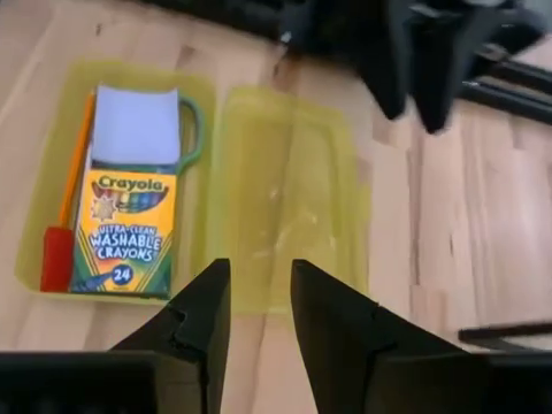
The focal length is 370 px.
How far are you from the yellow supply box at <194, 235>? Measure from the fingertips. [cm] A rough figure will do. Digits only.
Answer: 22
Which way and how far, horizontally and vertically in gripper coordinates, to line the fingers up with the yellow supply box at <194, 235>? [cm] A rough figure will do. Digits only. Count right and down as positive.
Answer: (-4, 8)
